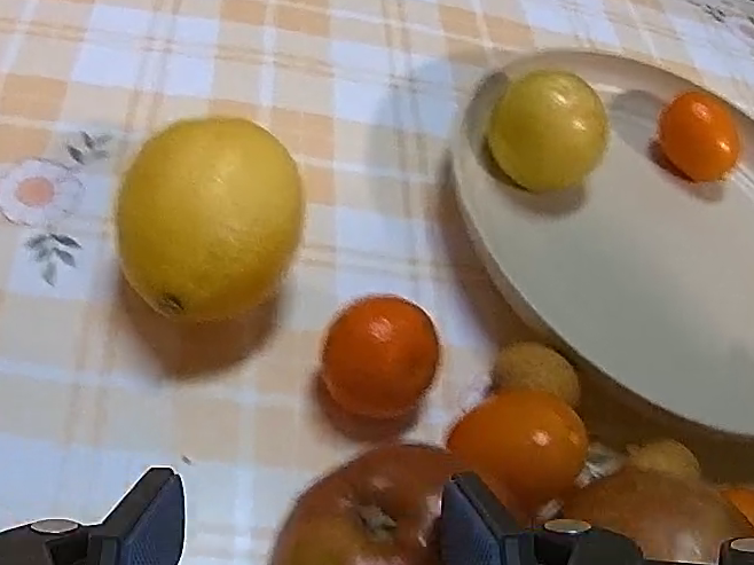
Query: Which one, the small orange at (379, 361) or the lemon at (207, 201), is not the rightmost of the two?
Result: the lemon
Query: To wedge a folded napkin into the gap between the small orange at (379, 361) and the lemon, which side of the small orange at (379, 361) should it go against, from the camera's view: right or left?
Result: left
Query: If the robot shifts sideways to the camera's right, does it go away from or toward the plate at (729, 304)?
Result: toward
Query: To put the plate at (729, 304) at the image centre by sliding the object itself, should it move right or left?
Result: left
